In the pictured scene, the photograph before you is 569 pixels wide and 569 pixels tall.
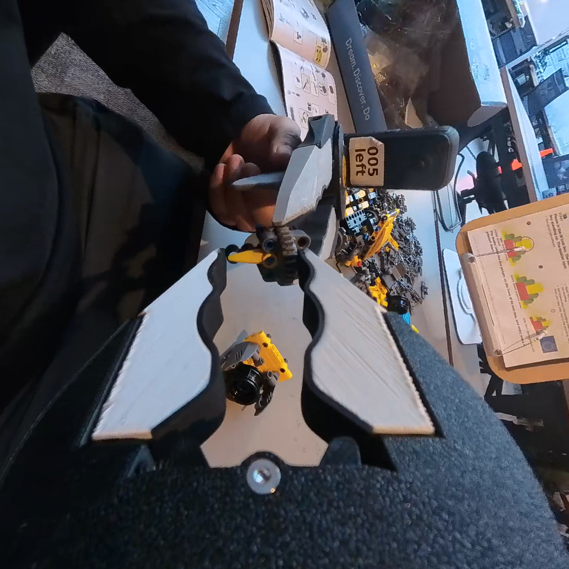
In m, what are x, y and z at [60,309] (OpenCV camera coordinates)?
(-0.186, 0.021, 0.236)

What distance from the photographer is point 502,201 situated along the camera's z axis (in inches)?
88.67

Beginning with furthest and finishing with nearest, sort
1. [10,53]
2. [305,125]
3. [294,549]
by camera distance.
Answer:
[305,125] → [10,53] → [294,549]

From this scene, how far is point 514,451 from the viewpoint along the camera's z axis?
0.206 ft

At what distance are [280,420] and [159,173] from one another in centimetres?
32.9

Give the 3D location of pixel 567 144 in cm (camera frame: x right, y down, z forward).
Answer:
(331.9, -164.9, 380.1)

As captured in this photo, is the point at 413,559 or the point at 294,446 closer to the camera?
the point at 413,559

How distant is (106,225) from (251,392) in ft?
0.772

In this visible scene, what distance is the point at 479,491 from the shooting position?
0.184 ft

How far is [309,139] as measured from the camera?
0.605 feet

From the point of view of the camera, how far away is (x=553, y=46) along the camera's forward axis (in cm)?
435.2

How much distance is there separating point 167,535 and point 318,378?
43 millimetres

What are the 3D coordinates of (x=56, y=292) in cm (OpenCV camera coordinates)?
(-17.3, 0.6, 21.7)

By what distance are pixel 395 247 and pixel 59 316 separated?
499 millimetres

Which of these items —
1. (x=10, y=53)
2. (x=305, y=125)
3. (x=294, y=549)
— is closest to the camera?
(x=294, y=549)

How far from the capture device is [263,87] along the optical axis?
0.405m

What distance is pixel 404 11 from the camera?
53.8 centimetres

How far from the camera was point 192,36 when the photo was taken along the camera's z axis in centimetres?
22.5

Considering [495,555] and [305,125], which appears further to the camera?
[305,125]

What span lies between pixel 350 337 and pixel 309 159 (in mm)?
114

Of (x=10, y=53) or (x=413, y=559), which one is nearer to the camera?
(x=413, y=559)

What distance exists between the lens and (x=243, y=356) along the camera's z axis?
266mm
